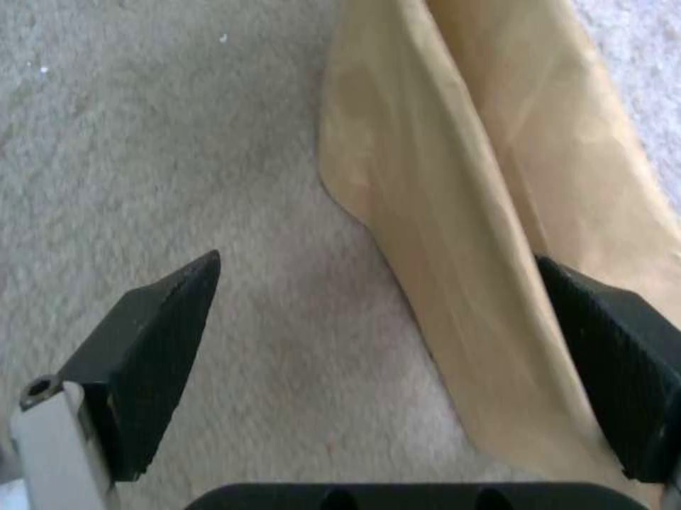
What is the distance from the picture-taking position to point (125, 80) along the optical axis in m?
0.134

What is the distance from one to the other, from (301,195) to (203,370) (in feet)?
0.212

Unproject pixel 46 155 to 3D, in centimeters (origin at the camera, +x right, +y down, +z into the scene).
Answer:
(-10.5, -2.6, 12.3)

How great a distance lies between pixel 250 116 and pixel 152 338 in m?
0.089

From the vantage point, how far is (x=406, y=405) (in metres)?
0.148

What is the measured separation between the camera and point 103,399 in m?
0.066

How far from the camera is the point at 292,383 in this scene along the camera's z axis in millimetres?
136

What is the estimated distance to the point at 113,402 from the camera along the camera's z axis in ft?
0.220

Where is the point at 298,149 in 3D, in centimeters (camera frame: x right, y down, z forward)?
(-1.9, -3.4, 15.0)

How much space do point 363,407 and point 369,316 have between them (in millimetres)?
28

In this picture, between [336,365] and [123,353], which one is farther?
[336,365]

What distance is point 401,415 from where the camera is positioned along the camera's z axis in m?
0.147

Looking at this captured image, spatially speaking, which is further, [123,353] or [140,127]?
[140,127]

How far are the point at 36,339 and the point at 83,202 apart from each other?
37mm

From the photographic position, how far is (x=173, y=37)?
5.57 inches

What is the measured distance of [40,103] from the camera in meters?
0.124
